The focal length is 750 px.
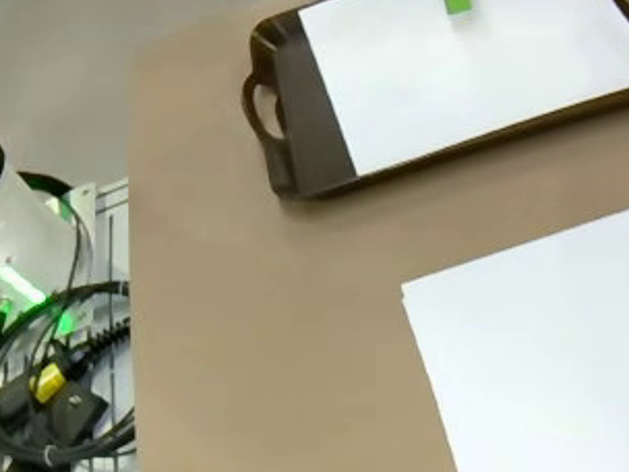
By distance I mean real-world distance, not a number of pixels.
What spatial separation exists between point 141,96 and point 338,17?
0.773ft

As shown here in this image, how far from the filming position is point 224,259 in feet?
2.078

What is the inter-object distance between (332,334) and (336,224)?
0.348 feet

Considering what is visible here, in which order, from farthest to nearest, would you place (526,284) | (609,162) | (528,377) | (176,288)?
(176,288) → (609,162) → (526,284) → (528,377)

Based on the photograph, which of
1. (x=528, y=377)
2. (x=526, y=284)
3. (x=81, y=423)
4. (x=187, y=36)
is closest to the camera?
(x=528, y=377)

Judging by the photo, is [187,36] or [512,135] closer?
[512,135]

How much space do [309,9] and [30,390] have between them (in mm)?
509

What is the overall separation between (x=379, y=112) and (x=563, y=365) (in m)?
0.302

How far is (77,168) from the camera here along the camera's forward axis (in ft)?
7.455

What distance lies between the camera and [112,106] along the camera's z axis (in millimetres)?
2422

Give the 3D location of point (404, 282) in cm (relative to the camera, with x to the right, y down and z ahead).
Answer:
(6.8, 3.5, 56.1)

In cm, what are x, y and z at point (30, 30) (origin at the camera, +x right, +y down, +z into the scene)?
(-125.0, -92.6, 305.8)

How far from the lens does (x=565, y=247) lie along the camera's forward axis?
536 millimetres

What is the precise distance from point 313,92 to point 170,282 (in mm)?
236

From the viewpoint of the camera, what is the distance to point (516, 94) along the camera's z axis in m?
0.644

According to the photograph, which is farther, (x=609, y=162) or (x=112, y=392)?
(x=112, y=392)

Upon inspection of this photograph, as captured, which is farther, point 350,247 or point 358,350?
point 350,247

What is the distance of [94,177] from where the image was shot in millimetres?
2217

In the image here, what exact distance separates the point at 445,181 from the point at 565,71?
0.162 metres

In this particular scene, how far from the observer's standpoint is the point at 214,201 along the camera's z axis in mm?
680

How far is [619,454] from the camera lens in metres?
0.428

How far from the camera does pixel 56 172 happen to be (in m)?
2.299

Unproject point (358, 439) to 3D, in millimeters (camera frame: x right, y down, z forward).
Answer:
(30, 138, 492)
